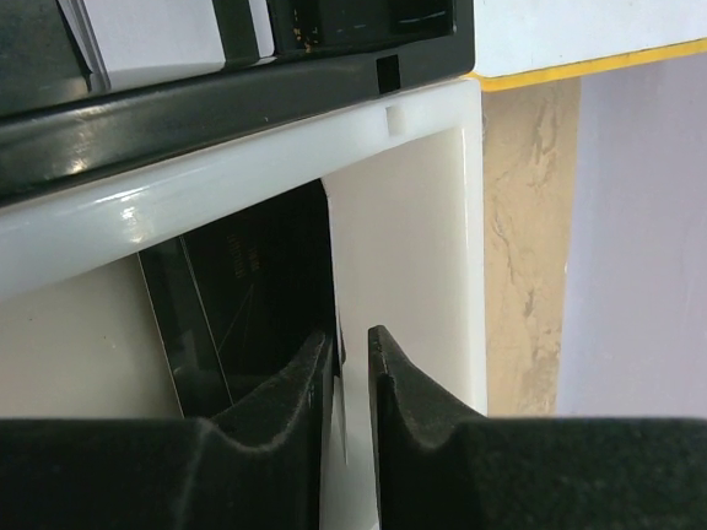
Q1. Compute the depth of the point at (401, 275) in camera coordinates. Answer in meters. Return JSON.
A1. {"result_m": 0.158}

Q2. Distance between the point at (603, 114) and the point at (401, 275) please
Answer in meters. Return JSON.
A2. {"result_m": 0.310}

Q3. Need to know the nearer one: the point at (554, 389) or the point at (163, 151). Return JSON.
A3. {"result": "point at (163, 151)"}

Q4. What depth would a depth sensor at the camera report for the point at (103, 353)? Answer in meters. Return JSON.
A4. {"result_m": 0.146}

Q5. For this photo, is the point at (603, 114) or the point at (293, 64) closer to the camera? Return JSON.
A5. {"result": "point at (293, 64)"}

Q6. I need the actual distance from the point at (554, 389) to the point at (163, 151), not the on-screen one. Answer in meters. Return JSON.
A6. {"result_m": 0.467}

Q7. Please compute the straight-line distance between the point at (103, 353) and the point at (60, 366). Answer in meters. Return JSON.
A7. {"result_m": 0.012}

